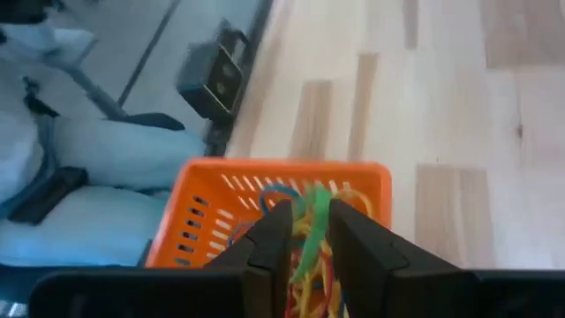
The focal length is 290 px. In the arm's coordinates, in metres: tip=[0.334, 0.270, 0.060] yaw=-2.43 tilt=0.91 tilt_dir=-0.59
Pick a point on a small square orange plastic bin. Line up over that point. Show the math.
Small square orange plastic bin: pixel (213, 204)
Going straight down, the gripper lands at: (342, 250)
Gap right in the picture ≈ -0.073 m
Gap up in the picture ≈ 0.026 m
Picture right, in the arm's axes = (cos(yaw), sin(yaw)) = (cos(-2.43), sin(-2.43)) = (-0.757, -0.653)
Picture up, in the arm's axes = (-sin(yaw), cos(yaw)) = (0.653, -0.757)
Move = gap right * picture right + gap up * picture up = -0.073 * (-0.757, -0.653) + 0.026 * (0.653, -0.757) = (0.072, 0.028) m
Target = tip + move = (0.334, 0.270) + (0.072, 0.028) = (0.406, 0.298) m
Distance to move = sqrt(0.072^2 + 0.028^2) = 0.077 m
Already lined up (within 0.02 m)? 0.077 >= 0.02, so no
